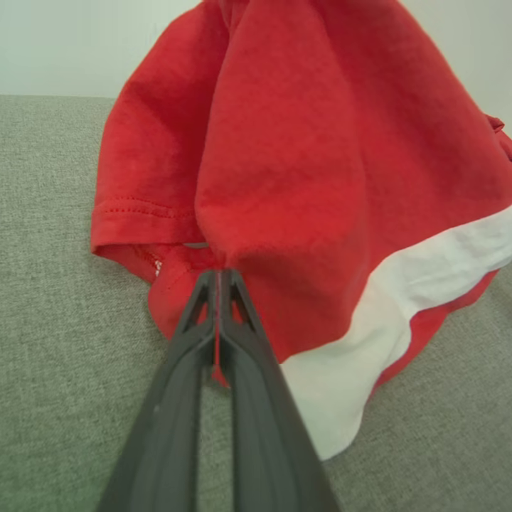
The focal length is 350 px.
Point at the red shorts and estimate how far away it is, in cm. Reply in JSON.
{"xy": [313, 142], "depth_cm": 12.4}
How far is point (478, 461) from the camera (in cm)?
14.0
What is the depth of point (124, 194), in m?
0.138
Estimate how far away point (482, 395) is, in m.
0.163
